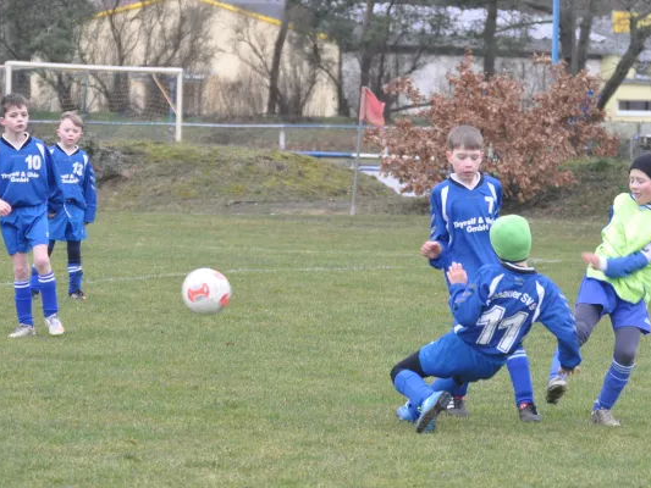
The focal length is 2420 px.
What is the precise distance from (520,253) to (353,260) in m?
19.7

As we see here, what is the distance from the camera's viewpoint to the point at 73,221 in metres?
24.6

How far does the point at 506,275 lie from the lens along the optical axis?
1225 centimetres

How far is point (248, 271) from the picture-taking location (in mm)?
28749

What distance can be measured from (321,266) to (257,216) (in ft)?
52.1

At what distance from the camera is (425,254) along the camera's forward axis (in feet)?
46.0

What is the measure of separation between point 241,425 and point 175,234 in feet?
84.6

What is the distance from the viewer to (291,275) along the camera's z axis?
92.3 feet

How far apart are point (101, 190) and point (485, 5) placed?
25.7 meters

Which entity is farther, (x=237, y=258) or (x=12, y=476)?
(x=237, y=258)

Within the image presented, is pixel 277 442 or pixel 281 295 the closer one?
pixel 277 442

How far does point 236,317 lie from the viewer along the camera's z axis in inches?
846

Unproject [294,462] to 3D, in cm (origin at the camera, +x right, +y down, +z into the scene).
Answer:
(-14, 101, 1119)

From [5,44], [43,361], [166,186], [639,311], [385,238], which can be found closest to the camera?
[639,311]

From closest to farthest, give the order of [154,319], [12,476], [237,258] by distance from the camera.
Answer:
[12,476] < [154,319] < [237,258]

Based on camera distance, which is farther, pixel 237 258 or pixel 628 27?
pixel 628 27

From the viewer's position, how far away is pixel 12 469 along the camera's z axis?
35.3 ft

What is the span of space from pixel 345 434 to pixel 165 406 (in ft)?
5.33

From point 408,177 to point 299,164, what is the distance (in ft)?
29.4

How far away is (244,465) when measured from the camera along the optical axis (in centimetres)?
1105

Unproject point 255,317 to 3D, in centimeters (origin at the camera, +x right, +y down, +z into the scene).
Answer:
(-62, 66, 2151)

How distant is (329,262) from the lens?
31109 mm

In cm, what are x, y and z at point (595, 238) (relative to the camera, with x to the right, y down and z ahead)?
(435, -9, 3907)
